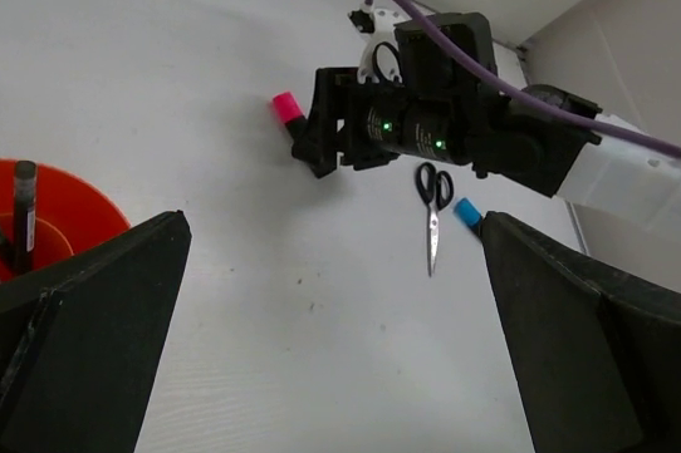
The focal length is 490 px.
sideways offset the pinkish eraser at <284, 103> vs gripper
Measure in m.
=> Left 0.070m.
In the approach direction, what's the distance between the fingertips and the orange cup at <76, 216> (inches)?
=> 3.8in.
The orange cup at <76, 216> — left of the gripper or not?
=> Yes.
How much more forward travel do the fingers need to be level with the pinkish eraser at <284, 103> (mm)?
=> 317mm.
